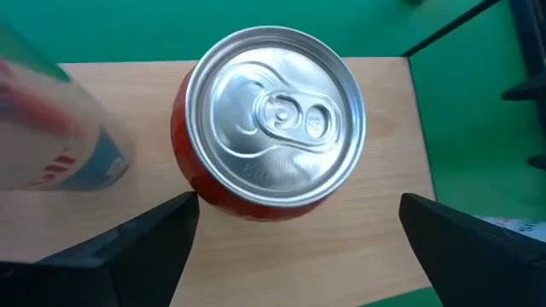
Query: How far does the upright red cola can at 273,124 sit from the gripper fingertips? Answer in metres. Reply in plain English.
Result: The upright red cola can at 273,124 sits 0.043 m from the gripper's fingertips.
